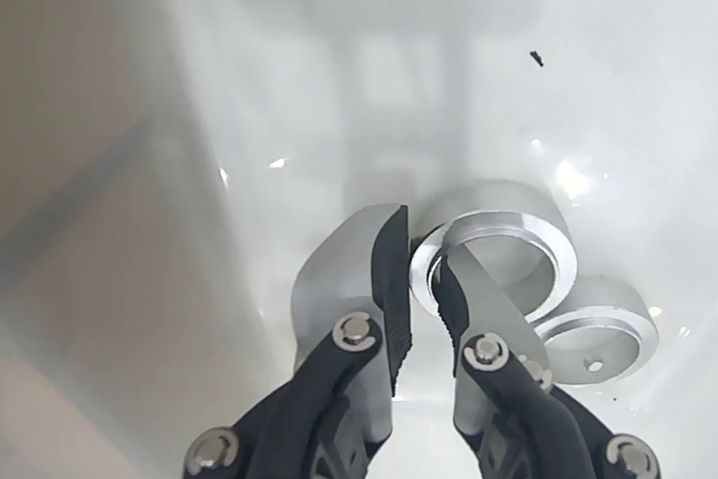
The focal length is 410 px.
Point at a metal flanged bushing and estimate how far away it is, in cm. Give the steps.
Location: (485, 217)
Edge pixels: (419, 243), (575, 255)
Size in the image = sqrt((575 - 419)**2 + (255 - 243)**2) = 156 px
Actual size ~ 4.6 cm
Depth = focal length * actual size / size in the image = 410 * 4.6 / 156 = 12.1 cm
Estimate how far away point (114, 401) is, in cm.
9.4
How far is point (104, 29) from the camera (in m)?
0.083
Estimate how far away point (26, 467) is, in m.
0.069
